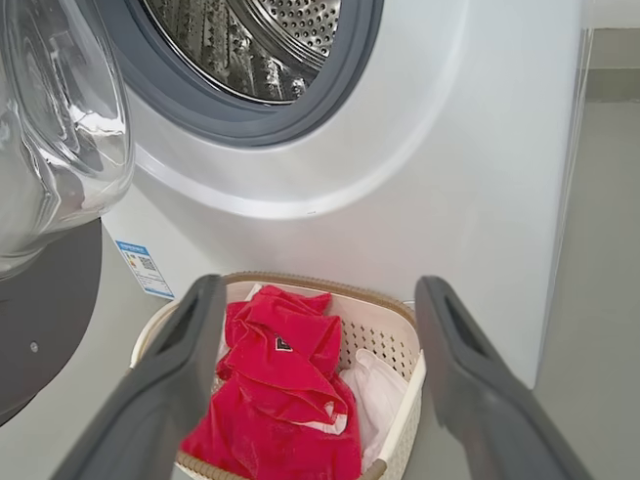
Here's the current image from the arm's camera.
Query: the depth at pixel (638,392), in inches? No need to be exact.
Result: approximately 21 inches
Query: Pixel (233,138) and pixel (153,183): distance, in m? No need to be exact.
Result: approximately 0.14 metres
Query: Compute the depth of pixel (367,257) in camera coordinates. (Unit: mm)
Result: approximately 498 millimetres
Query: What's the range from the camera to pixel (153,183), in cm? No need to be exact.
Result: approximately 58 centimetres
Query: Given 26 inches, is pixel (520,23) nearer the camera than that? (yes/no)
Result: yes
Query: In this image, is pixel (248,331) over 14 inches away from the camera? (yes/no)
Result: yes
